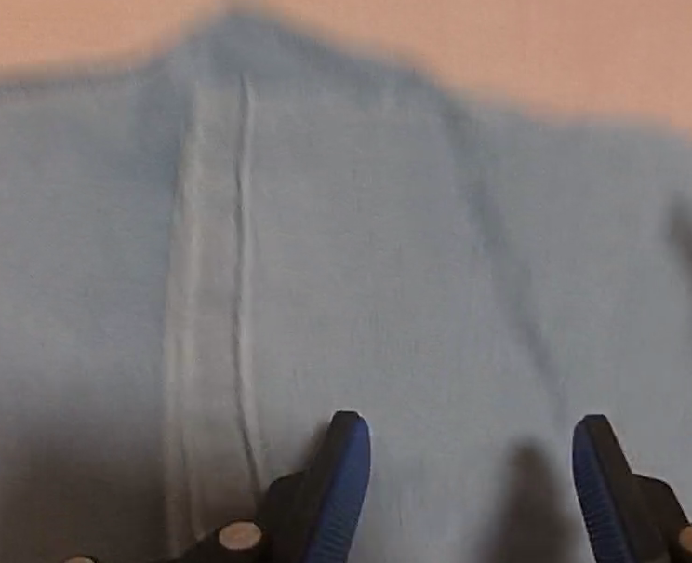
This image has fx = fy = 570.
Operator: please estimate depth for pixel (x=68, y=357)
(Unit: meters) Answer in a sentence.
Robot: The camera is separated from pixel (x=68, y=357) by 0.12 m.
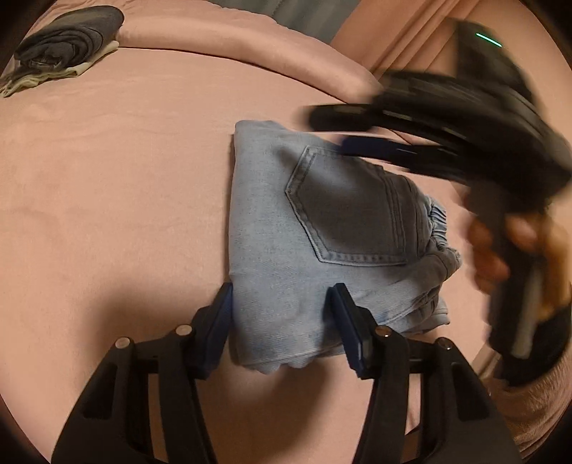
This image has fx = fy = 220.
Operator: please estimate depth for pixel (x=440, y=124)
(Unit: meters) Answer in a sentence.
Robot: The camera is separated from pixel (x=440, y=124) by 0.08 m.
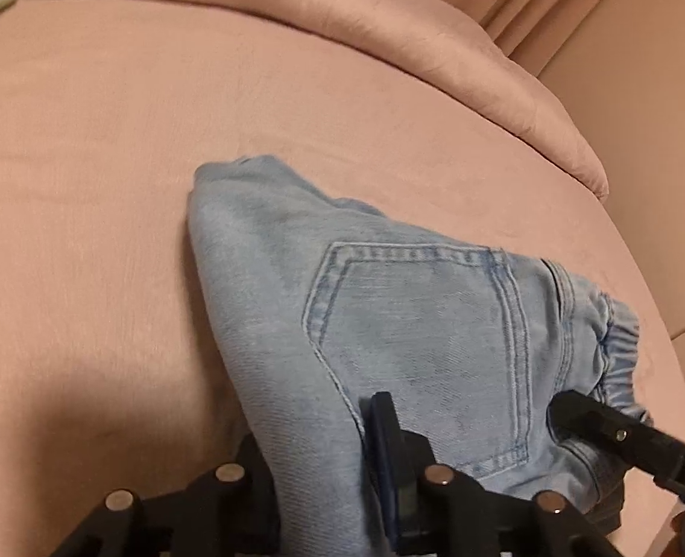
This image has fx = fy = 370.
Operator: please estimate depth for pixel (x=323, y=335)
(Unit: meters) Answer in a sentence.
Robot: The camera is separated from pixel (x=323, y=335) by 0.14 m.
